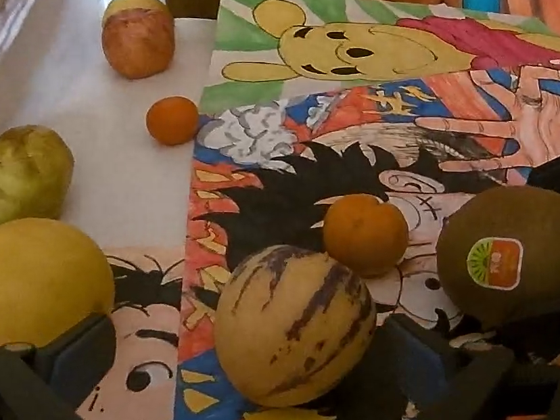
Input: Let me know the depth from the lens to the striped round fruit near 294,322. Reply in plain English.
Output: It's roughly 139 mm from the lens.
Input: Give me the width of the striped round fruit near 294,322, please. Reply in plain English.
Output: I'd estimate 47 mm.
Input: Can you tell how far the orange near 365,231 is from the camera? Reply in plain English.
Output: The depth is 198 mm.
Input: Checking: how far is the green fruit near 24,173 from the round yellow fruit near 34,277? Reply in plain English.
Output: It's about 84 mm.
